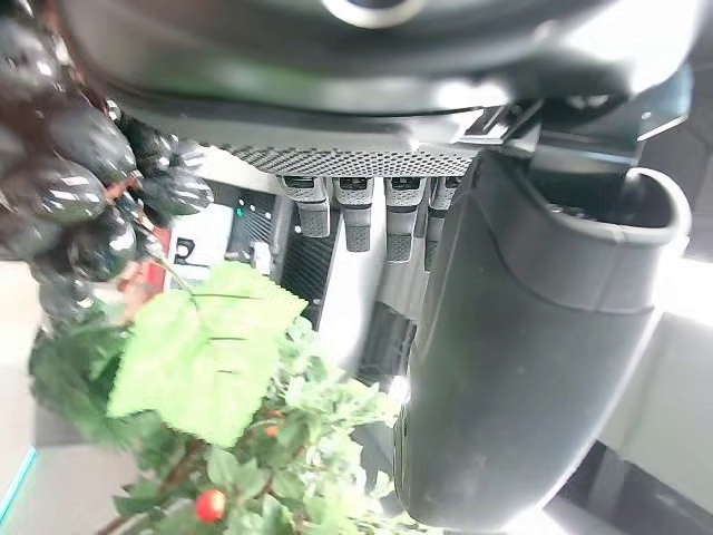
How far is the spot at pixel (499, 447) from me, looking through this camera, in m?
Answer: 0.067 meters
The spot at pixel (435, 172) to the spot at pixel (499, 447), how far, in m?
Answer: 0.068 meters
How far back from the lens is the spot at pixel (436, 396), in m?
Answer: 0.070 meters
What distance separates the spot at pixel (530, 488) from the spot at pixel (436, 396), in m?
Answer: 0.029 meters
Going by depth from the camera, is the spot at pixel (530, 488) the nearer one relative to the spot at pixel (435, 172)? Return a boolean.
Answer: true
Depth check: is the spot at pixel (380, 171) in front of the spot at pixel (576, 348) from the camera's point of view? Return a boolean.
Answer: false
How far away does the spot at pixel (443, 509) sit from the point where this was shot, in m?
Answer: 0.085 meters
